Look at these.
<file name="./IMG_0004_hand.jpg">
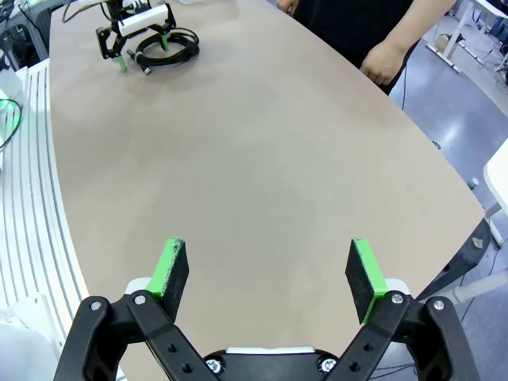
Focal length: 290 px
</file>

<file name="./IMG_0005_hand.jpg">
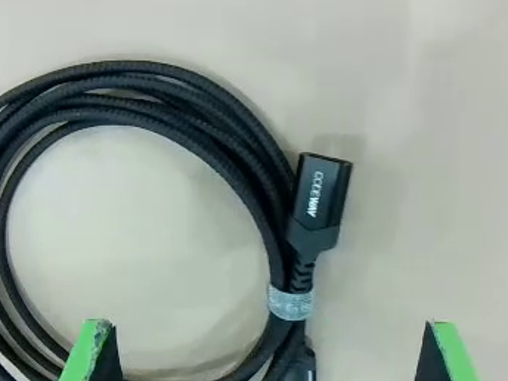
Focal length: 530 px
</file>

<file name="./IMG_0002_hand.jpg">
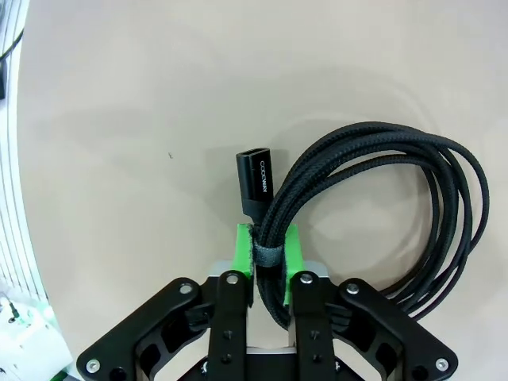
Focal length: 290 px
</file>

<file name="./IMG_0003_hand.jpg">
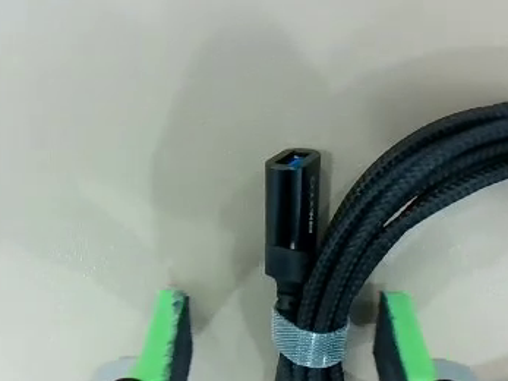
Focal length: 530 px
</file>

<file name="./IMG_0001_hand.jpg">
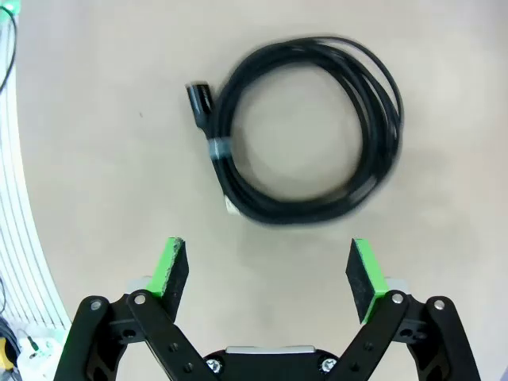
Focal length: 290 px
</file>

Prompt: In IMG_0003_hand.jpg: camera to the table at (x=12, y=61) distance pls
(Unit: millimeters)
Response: 128 millimetres.

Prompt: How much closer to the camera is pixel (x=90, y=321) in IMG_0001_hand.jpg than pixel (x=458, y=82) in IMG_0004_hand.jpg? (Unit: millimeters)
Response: 2174 millimetres.

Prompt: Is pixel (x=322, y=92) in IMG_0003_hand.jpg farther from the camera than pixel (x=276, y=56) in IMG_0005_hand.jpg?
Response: No.

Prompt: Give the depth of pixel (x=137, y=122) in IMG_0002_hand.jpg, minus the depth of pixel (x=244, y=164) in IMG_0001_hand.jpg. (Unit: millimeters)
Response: -51 millimetres.

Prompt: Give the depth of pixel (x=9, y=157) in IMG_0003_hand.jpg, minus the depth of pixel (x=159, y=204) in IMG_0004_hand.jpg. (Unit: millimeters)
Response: -221 millimetres.

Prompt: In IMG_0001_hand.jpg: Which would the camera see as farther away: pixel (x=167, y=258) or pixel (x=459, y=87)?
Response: Pixel (x=459, y=87).

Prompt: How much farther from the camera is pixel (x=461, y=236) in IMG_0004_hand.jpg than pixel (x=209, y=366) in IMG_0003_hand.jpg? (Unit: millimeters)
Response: 212 millimetres.

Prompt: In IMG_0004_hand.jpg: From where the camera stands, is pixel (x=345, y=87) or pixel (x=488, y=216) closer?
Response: Pixel (x=345, y=87).

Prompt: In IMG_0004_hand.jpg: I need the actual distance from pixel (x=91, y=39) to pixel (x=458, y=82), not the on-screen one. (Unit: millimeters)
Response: 3134 millimetres.

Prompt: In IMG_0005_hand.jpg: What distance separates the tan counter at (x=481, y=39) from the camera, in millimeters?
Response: 174 millimetres.

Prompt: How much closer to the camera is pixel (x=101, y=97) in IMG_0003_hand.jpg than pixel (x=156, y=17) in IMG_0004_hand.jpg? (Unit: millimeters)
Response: 265 millimetres.

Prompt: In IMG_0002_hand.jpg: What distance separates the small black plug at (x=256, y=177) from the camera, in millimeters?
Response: 132 millimetres.

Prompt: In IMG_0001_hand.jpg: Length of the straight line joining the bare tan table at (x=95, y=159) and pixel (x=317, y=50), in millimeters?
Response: 190 millimetres.

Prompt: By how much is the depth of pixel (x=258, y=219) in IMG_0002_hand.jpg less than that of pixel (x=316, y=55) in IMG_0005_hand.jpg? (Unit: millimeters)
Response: 39 millimetres.

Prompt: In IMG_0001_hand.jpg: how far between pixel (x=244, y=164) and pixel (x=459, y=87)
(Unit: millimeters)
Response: 192 millimetres.

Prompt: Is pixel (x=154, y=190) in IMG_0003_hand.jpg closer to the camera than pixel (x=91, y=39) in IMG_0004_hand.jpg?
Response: Yes.

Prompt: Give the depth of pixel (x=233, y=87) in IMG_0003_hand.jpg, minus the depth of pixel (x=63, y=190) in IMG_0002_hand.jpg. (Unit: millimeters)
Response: -45 millimetres.

